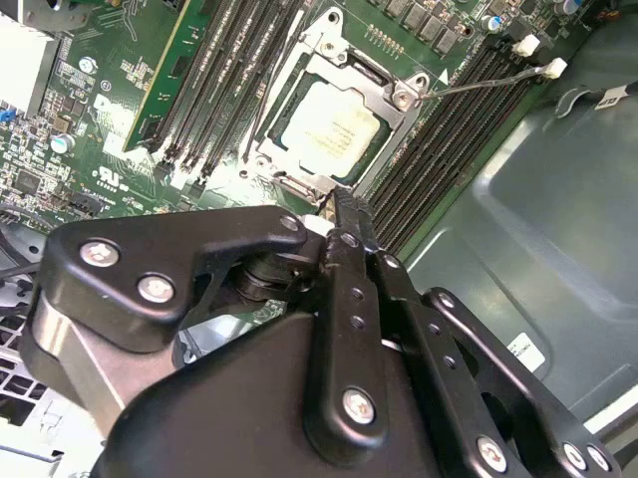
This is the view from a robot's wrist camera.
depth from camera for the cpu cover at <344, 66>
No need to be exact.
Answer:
0.20 meters
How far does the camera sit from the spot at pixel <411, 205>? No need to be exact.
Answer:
0.24 meters
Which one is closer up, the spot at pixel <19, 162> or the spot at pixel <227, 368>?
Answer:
The spot at pixel <227, 368>
